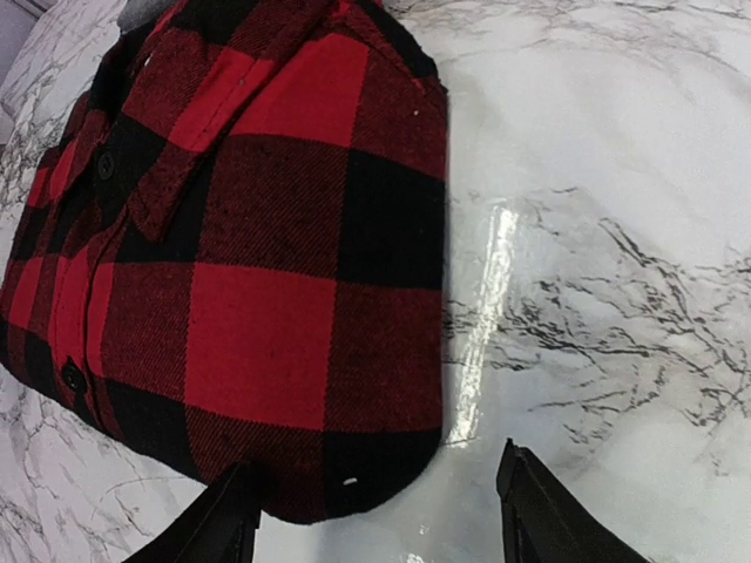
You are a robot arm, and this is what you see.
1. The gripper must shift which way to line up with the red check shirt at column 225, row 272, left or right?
Left
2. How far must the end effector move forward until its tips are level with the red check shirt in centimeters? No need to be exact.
About 3 cm
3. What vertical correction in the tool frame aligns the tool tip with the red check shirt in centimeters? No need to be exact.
5 cm up
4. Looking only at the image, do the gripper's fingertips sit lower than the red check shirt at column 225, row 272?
Yes
